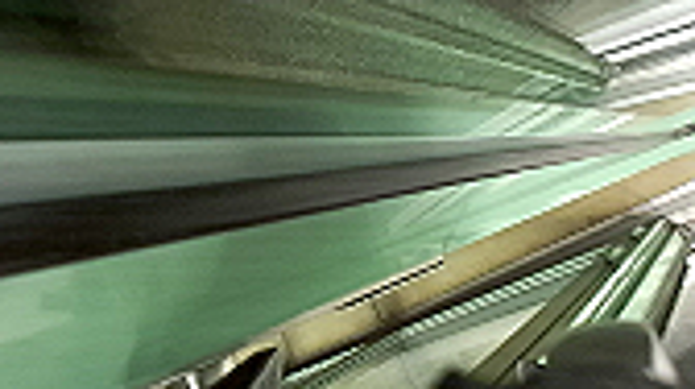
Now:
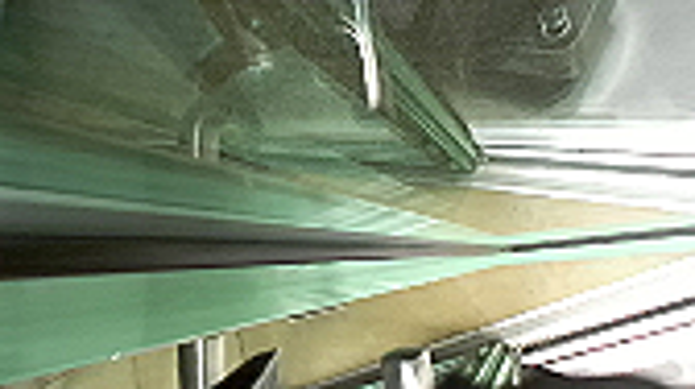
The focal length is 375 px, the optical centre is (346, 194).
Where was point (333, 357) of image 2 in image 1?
[454, 272]
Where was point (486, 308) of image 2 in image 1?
[636, 188]
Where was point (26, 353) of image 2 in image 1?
on the gripper
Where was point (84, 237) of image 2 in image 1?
on the gripper
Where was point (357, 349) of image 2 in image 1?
[480, 260]
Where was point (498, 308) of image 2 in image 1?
[654, 185]
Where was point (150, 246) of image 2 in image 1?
on the gripper
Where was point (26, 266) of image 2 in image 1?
on the gripper
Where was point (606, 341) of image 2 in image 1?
out of view
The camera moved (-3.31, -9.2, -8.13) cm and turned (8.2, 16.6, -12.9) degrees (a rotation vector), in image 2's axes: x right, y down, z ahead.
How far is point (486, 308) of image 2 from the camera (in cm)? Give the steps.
Match in image 1: (636, 188)
Lens distortion: small
With the camera's turn undone = (636, 188) rotated by (-8.2, -16.6, 12.9) degrees = (484, 284)
Shift in y = 284 - 308 = -24 px
Pixels from centre = 284 - 194 = 90 px
Depth = (focal length × move down - pixels from centre × move ahead) / shift = (375 × (-9.2) - 90 × (-8.13)) / (-24) = (-3450 - (-731.7)) / (-24) = -2718.3 / (-24) = 113.3 cm
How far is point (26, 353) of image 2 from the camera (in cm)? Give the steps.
Match in image 1: it moves with the camera, so can't triangulate
Depth by eye ≈ 7.6 cm
